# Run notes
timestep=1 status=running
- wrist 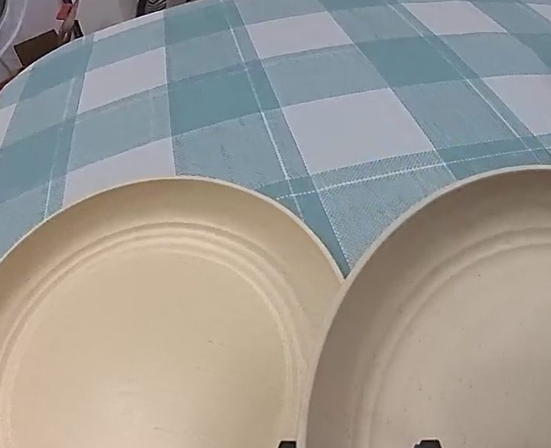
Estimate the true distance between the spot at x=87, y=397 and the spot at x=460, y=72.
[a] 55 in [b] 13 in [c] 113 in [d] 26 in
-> b
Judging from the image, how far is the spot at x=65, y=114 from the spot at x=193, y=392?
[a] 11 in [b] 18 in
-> a
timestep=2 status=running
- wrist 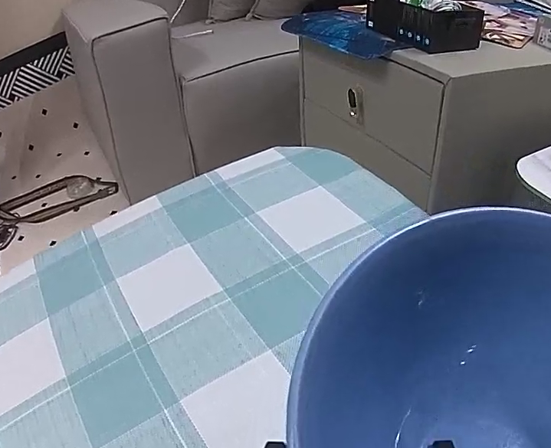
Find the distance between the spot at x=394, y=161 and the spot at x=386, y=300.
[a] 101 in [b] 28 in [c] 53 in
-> b
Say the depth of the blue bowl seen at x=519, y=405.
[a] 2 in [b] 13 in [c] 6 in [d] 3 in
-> c
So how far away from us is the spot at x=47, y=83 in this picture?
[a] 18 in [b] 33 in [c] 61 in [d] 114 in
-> c
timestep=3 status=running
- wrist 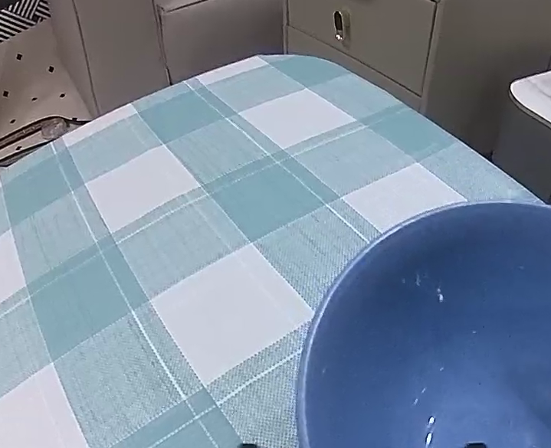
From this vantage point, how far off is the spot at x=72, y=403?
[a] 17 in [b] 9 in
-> b
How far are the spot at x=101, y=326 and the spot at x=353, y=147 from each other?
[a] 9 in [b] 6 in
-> a
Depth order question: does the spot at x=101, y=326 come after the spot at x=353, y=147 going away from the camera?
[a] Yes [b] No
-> b
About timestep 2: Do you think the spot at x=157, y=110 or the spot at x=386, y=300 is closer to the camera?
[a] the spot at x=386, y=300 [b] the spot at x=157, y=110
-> a
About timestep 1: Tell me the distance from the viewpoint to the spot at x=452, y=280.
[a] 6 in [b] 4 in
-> a
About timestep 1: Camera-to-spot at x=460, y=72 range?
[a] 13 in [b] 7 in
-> a
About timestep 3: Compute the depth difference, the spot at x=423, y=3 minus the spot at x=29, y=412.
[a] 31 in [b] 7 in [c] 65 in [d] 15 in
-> d
